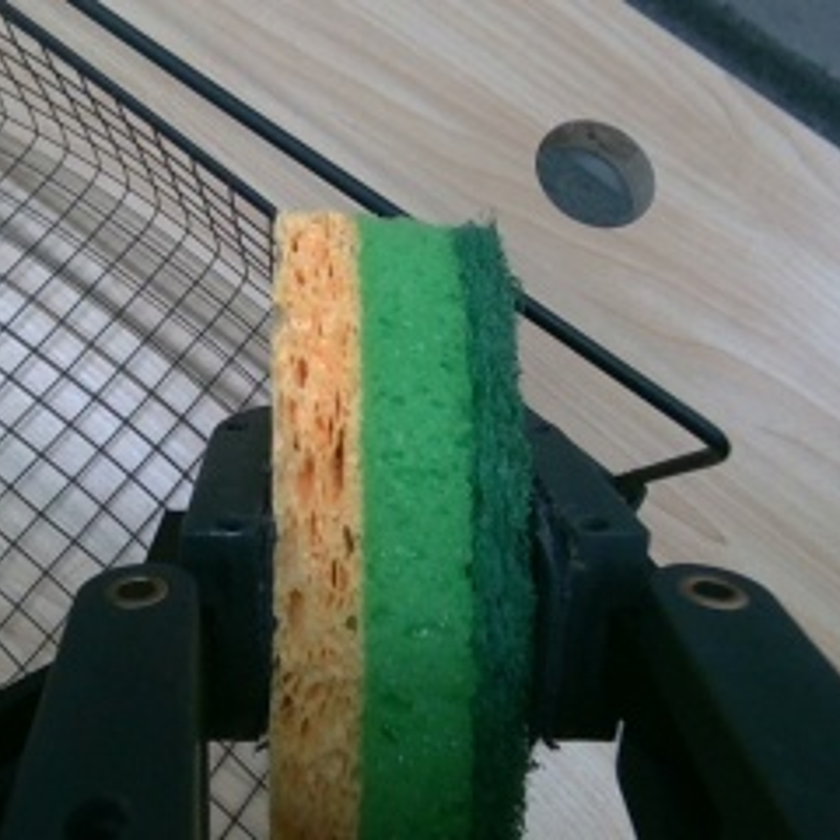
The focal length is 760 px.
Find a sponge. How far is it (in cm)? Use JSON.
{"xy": [404, 593], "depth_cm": 7.4}
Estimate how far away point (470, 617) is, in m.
0.074
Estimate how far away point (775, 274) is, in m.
0.302
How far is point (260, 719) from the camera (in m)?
0.078
